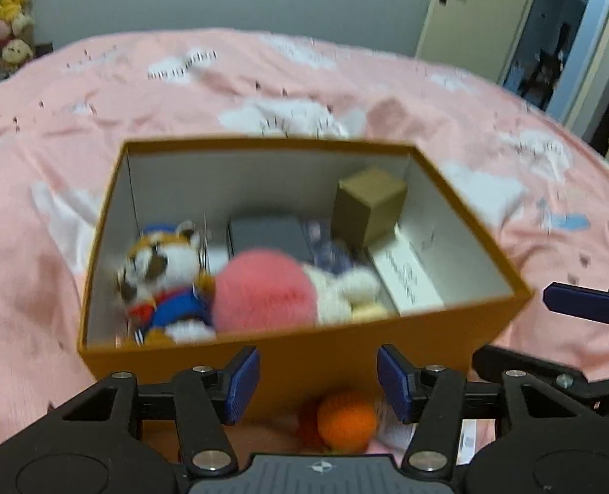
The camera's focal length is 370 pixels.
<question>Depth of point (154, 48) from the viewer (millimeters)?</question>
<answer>752 mm</answer>
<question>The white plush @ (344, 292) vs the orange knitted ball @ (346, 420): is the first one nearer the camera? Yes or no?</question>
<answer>no</answer>
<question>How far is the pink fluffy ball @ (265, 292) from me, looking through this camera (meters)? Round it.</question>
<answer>0.23 m</answer>
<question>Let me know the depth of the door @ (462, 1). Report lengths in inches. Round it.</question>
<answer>71 in</answer>
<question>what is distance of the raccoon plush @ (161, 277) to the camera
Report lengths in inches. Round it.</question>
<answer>9 in</answer>
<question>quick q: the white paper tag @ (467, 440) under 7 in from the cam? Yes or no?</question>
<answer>no</answer>
